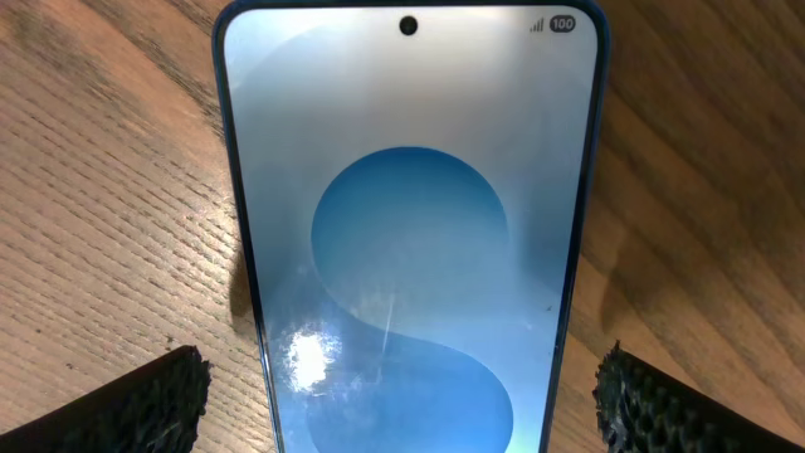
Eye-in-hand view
> left/right + up/down from the tool axis to the phone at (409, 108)
[A] 0.00 m to the right; 0.06 m up
[B] 0.00 m to the right; 0.06 m down
A
